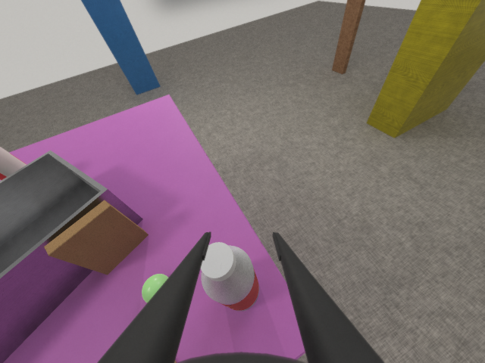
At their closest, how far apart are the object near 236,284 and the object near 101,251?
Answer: About 172mm
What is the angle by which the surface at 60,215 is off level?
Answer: About 0 degrees
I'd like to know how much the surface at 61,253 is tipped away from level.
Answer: About 90 degrees
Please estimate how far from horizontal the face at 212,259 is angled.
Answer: About 0 degrees
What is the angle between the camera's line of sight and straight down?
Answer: About 39 degrees
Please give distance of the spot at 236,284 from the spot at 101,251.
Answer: About 243mm
